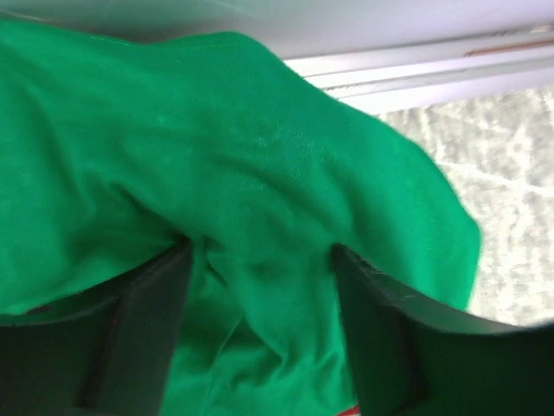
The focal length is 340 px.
Q1. is the camera less than 20 cm away from the spot at (x=333, y=270)
Write 1 for yes and 0 for no.
A1. 1

Q2. How far back from the lens is the spot at (x=98, y=341)? Tell me briefly.
A2. Depth: 7.2 cm.

Q3. Depth to the spot at (x=267, y=261), please. Tell me briefly.
A3. Approximately 14.6 cm.

Q4. What's nearer the camera in this picture, the spot at (x=394, y=396) or the spot at (x=155, y=63)? Answer in a sentence.
A4. The spot at (x=394, y=396) is nearer.

Q5. what depth is the spot at (x=66, y=108) at
Answer in a sentence.
A5. It's roughly 11.4 cm from the lens.

Q6. Let me know the depth of the spot at (x=192, y=276). Tell me briefly.
A6. Estimated at 14.9 cm.

Q7. Work out how far the spot at (x=394, y=396) is from the spot at (x=333, y=270). Tell me briefly.
A7. Around 8.1 cm.

